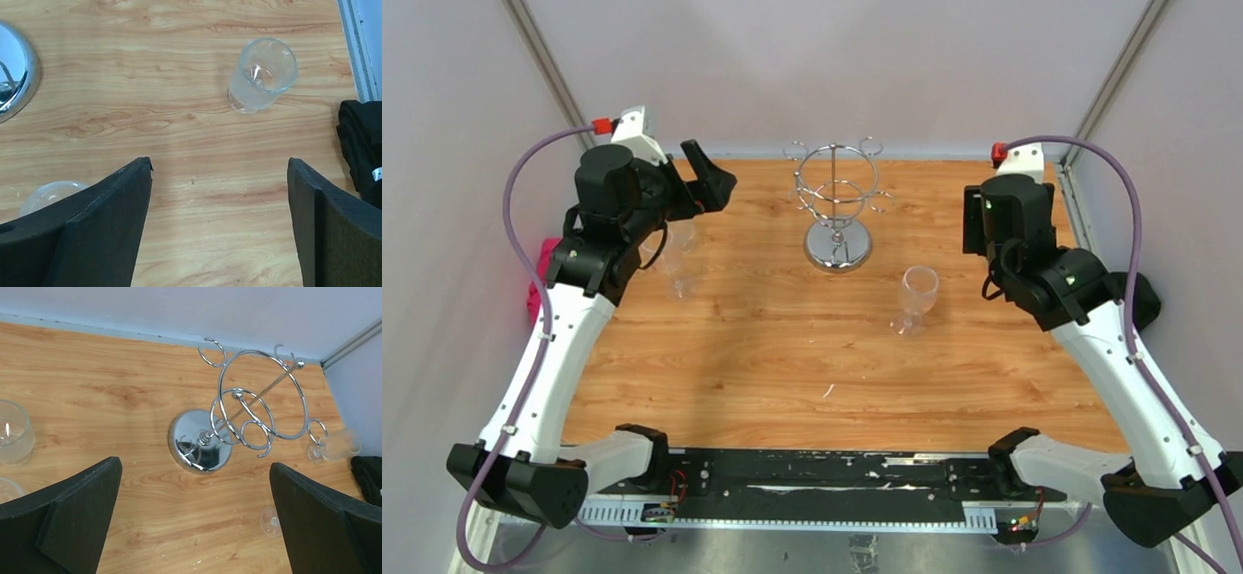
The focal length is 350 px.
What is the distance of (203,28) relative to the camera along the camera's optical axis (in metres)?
0.507

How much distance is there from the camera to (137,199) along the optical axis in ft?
0.432

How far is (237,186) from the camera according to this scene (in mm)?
468

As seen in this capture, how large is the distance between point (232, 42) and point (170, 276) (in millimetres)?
328

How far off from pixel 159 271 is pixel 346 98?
0.360m

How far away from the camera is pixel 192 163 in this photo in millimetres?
468

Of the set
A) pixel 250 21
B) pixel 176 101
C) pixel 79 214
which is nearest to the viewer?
pixel 79 214

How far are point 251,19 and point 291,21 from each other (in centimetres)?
6.5

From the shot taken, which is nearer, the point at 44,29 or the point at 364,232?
the point at 364,232

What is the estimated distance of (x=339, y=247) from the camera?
7.6cm

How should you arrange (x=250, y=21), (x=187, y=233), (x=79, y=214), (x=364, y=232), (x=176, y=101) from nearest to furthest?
(x=364, y=232) → (x=79, y=214) → (x=187, y=233) → (x=176, y=101) → (x=250, y=21)

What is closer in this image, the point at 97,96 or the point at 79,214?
the point at 79,214

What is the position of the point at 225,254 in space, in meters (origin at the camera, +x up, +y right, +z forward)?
(-0.139, 0.046, 0.450)

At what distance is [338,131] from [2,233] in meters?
0.482

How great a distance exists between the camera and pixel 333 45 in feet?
1.715

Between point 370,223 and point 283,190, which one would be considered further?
point 283,190

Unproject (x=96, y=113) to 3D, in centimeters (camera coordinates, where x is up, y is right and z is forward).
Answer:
(4.0, -12.0, 47.0)

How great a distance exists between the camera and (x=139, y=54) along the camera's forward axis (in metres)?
0.491

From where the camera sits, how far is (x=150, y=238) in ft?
1.462

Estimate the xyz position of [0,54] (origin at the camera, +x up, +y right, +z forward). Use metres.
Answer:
(0.111, -0.232, 0.452)

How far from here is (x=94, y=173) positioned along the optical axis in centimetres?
45.5

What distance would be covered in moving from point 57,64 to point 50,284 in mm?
450

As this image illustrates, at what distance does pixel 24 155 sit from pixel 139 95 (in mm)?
158
